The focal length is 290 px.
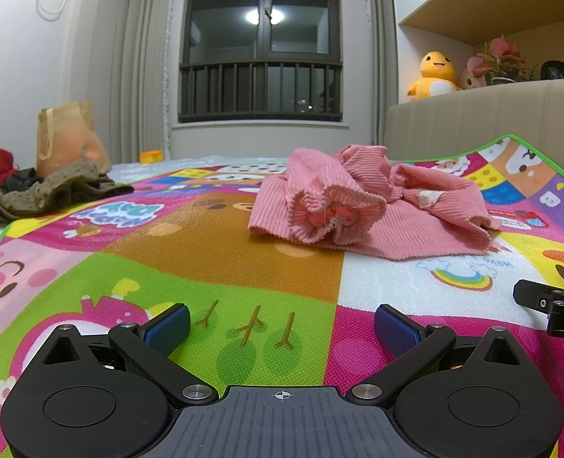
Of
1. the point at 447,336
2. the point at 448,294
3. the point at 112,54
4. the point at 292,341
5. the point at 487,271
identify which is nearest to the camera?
the point at 447,336

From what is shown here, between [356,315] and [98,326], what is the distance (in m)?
0.145

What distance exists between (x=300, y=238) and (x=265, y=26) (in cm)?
250.5

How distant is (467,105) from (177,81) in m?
2.174

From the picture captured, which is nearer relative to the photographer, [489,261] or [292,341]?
[292,341]

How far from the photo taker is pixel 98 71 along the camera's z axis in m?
1.632

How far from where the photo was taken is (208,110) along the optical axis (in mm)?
2258

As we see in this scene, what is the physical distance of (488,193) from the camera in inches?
20.27

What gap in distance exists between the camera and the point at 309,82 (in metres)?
2.218

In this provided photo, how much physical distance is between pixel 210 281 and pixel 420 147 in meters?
1.145

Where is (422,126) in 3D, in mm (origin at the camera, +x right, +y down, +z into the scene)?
(580, -427, 1038)

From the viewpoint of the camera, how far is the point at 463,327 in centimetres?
13.2

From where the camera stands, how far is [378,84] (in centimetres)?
197.7

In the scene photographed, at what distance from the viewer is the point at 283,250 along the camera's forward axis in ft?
0.688

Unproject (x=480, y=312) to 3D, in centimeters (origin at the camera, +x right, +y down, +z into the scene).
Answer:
(12.5, 5.1, 14.3)

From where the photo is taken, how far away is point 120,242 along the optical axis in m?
0.225

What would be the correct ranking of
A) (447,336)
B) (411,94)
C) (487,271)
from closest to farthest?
(447,336) < (487,271) < (411,94)

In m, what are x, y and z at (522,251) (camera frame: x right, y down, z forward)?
(0.259, 0.021, 0.228)

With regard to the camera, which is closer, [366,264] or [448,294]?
[448,294]

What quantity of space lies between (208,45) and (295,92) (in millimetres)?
880

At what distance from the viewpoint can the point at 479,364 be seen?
0.060 meters

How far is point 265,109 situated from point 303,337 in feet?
7.854

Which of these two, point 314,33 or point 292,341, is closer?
point 292,341
